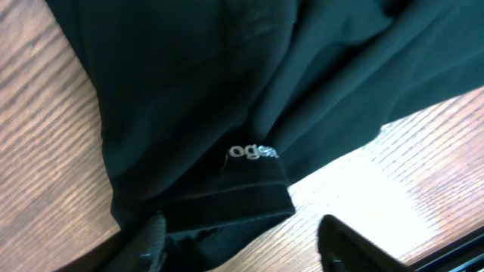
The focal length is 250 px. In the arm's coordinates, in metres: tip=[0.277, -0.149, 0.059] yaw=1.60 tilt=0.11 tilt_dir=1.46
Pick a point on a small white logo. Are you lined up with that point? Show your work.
Small white logo: at (252, 151)
Where the gripper would land: (236, 192)
Gap right in the picture ≈ 0.009 m
Gap up in the picture ≈ 0.011 m
Picture right, in the arm's axes = (cos(yaw), sin(yaw)) = (cos(1.60), sin(1.60)) = (-0.029, 1.000)
Picture up, in the arm's axes = (-sin(yaw), cos(yaw)) = (-1.000, -0.029)
Move = gap right × picture right + gap up × picture up = 0.009 × (-0.029, 1.000) + 0.011 × (-1.000, -0.029) = (-0.011, 0.009) m
Goal = tip + move = (0.277, -0.149) + (-0.011, 0.009) = (0.266, -0.140) m
Length of the move = √((-0.011)² + 0.009²) = 0.014 m
Lined up (within 0.02 m)? 0.014 < 0.02, so yes
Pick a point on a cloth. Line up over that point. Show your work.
Cloth: at (251, 75)
Where the gripper would land: (236, 192)
Gap right in the picture ≈ 0.008 m
Gap up in the picture ≈ 0.048 m
Picture right, in the arm's axes = (cos(yaw), sin(yaw)) = (cos(1.60), sin(1.60)) = (-0.029, 1.000)
Picture up, in the arm's axes = (-sin(yaw), cos(yaw)) = (-1.000, -0.029)
Move = gap right × picture right + gap up × picture up = 0.008 × (-0.029, 1.000) + 0.048 × (-1.000, -0.029) = (-0.048, 0.007) m
Goal = tip + move = (0.277, -0.149) + (-0.048, 0.007) = (0.229, -0.142) m
Length of the move = √((-0.048)² + 0.007²) = 0.049 m
Lined up to begin with (within 0.02 m)? 0.049 ≥ 0.02, so no
